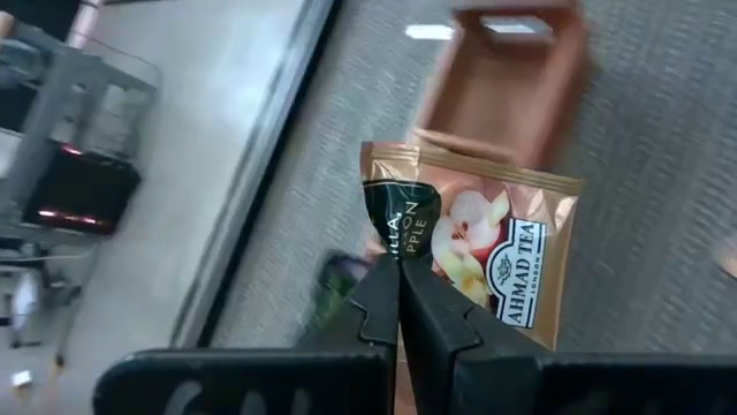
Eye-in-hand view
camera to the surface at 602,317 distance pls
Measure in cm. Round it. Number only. 20
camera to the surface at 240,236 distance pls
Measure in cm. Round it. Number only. 36
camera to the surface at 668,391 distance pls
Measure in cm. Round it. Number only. 4
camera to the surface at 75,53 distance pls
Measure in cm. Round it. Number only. 217
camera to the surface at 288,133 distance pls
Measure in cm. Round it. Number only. 37
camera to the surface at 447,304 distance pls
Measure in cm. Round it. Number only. 7
